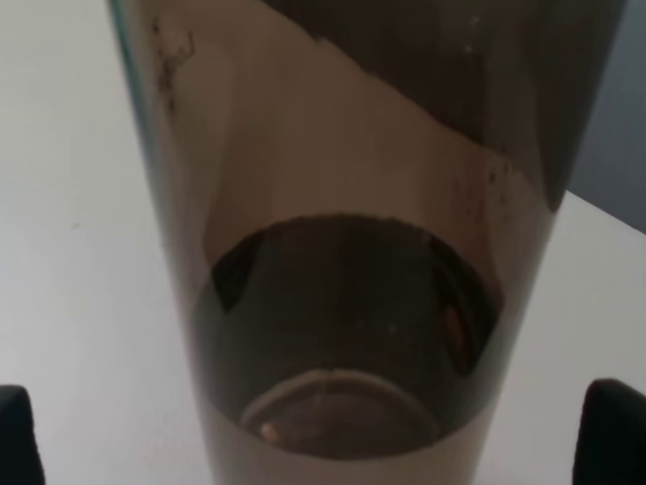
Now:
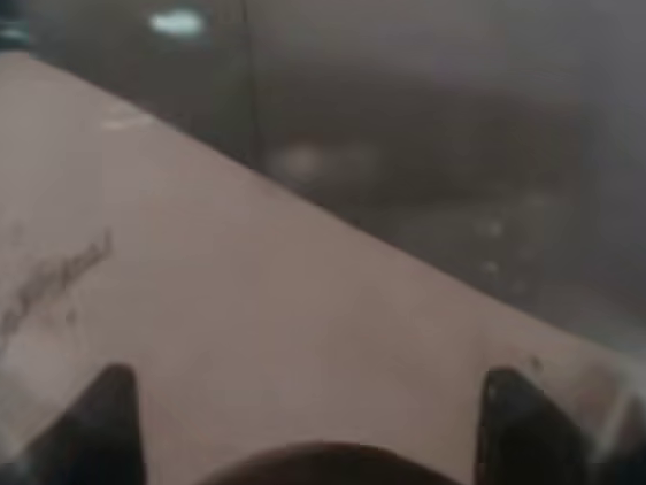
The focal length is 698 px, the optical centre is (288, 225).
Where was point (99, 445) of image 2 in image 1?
on the gripper
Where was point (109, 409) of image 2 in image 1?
on the gripper
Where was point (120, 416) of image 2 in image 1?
on the gripper
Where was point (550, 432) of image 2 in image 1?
on the gripper
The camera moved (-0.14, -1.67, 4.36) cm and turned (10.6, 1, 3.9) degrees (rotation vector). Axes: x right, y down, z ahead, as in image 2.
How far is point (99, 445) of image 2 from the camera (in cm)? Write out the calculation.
In image 1: it moves with the camera, so can't triangulate
Depth by eye ~ 9.8 cm
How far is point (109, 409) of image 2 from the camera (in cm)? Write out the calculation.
In image 1: it moves with the camera, so can't triangulate
Depth by eye ~ 10.7 cm
